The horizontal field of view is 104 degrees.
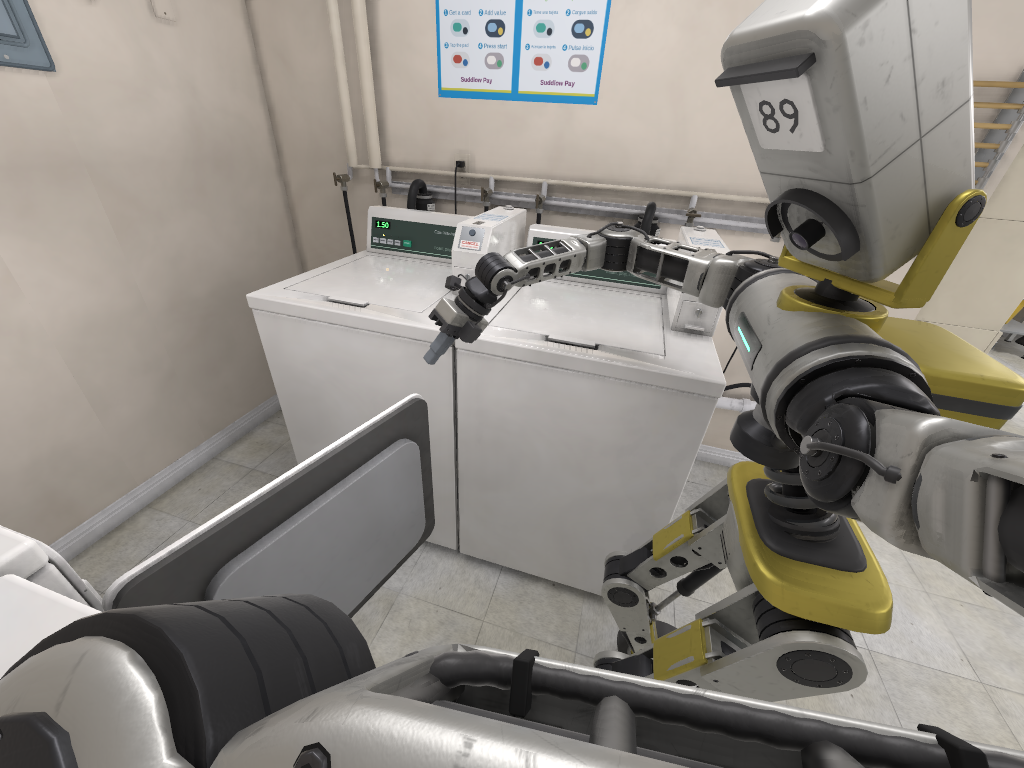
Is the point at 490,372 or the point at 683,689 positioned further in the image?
the point at 490,372

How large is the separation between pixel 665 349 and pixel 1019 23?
53.21 inches

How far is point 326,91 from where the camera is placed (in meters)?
1.707

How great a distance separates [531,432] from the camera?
1121 millimetres

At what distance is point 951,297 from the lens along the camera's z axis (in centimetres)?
148.8

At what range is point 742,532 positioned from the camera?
23.83 inches

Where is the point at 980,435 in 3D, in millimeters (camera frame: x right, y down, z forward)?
(272, 30, 235)

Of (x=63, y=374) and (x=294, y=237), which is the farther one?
(x=294, y=237)

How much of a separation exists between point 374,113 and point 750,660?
6.693ft

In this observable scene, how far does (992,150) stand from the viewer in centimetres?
123.6

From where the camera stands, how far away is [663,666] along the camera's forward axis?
0.670 meters

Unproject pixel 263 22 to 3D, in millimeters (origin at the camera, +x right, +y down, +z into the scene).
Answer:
(-1011, -1471, 1644)

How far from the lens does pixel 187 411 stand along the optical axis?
1732 millimetres

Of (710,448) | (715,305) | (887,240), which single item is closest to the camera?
(887,240)

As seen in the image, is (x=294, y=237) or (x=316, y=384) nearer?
(x=316, y=384)

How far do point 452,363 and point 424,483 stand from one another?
32.1 cm

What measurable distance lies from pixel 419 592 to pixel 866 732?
151.8cm

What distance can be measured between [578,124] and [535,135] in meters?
0.168

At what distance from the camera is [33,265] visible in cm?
119.4

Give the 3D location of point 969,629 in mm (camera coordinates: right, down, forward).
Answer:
(1575, 845, 1391)

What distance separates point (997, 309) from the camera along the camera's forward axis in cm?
146.7

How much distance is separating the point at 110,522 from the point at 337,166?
1.708m

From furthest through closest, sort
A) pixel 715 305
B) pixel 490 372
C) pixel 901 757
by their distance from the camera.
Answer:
pixel 490 372
pixel 715 305
pixel 901 757
